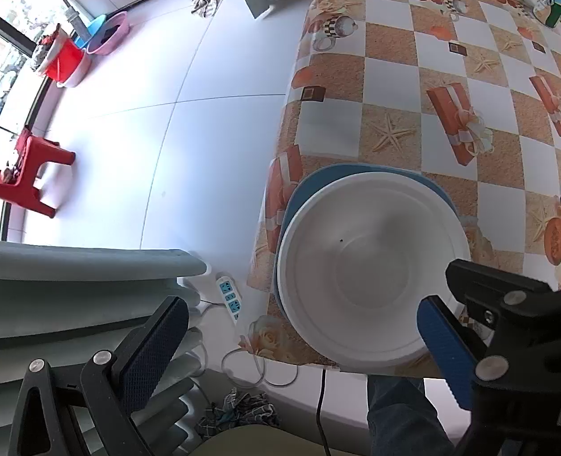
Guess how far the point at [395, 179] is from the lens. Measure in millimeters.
~173 mm
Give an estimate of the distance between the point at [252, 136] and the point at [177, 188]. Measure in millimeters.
~323 mm
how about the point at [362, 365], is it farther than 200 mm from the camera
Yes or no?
No
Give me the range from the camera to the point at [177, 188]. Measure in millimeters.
~929 mm
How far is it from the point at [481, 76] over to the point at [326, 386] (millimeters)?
~852 mm
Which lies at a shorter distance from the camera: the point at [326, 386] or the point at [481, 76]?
The point at [481, 76]
